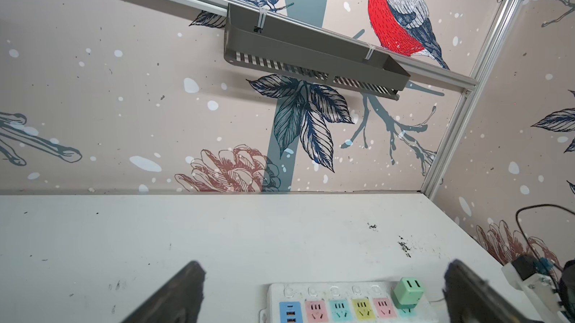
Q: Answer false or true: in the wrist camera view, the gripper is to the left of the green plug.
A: true
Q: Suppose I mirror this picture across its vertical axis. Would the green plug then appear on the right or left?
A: left
